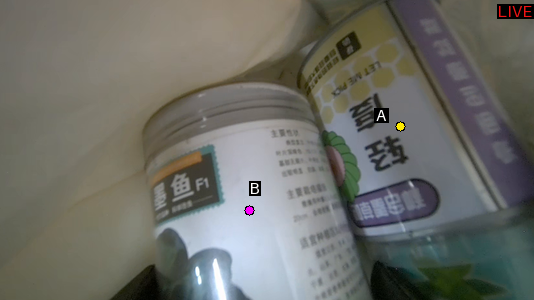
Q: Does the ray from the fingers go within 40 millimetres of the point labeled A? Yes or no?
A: no
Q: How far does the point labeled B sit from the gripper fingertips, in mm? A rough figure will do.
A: about 40 millimetres
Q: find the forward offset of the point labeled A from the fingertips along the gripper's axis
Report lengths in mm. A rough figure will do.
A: about 13 millimetres
